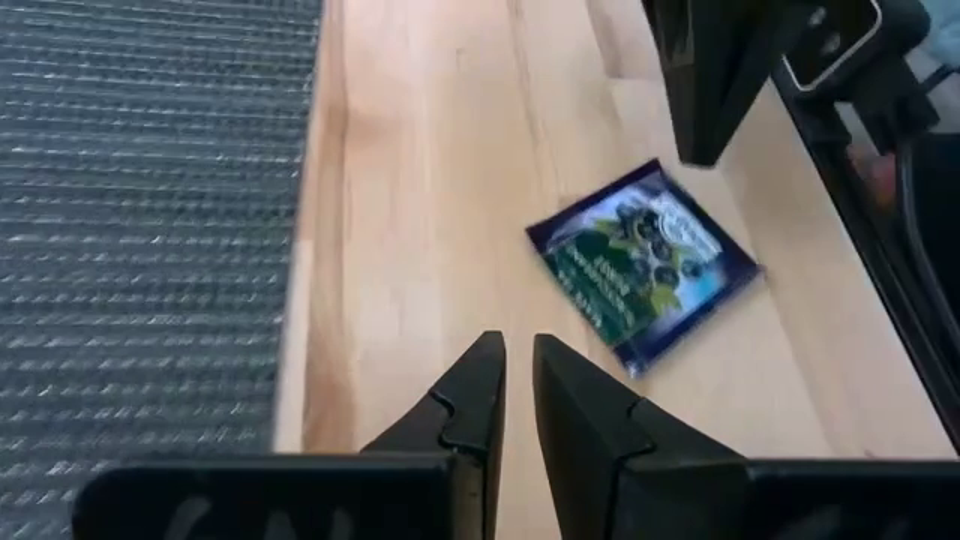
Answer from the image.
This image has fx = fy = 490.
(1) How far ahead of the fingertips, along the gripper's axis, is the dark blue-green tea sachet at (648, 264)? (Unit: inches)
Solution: Roughly 3.1in.
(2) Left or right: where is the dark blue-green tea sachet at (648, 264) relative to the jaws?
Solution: I'm going with right.
